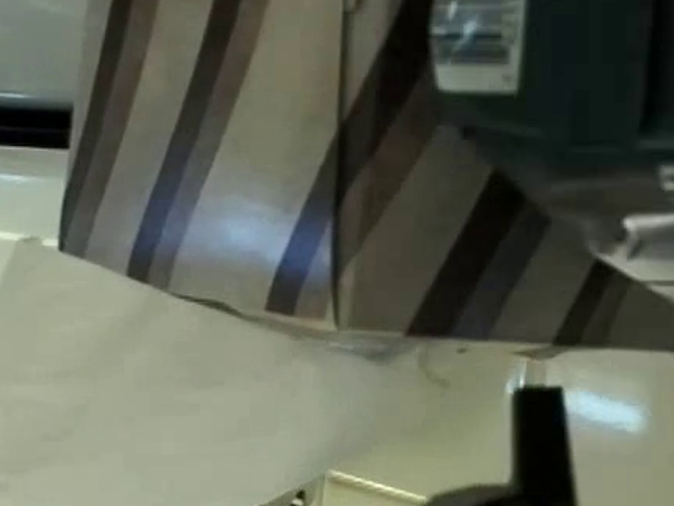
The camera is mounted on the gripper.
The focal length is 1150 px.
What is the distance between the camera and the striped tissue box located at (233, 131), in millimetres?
225 mm.
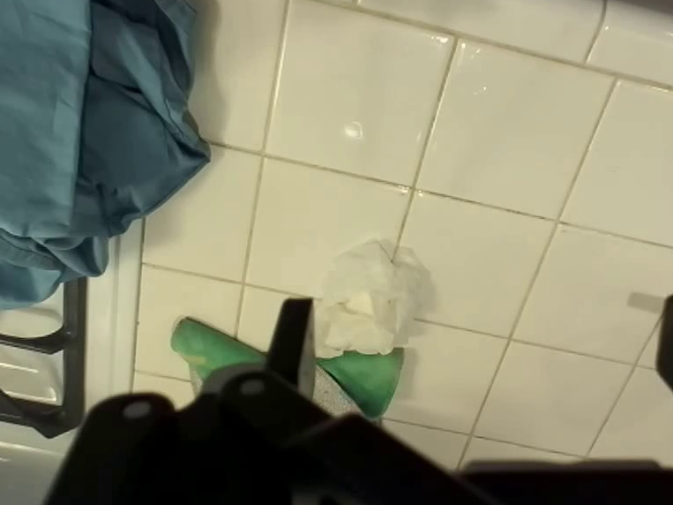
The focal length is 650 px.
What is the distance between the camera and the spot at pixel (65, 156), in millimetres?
387 mm.
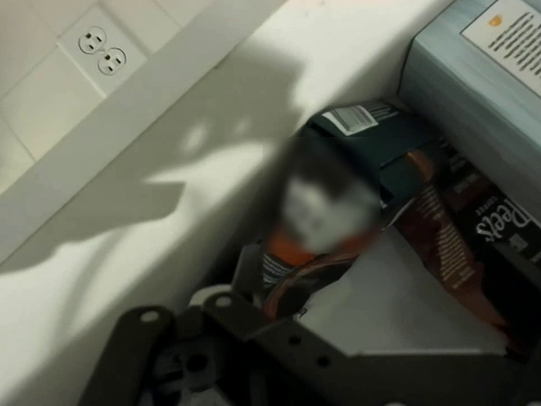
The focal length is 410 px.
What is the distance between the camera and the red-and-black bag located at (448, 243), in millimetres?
303 mm.
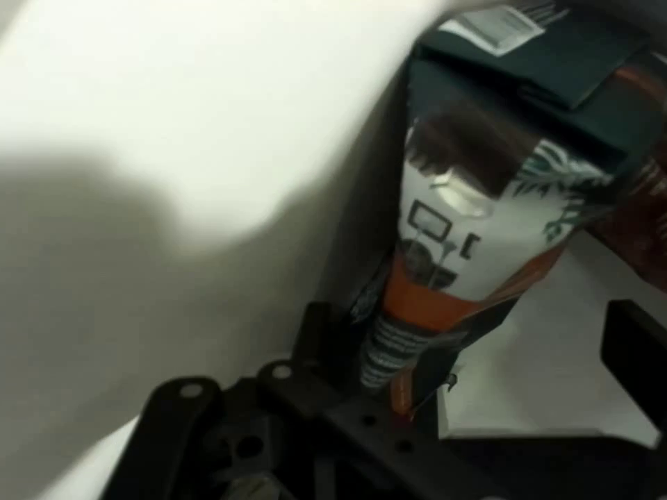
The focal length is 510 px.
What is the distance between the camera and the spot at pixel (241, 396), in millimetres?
116 mm.
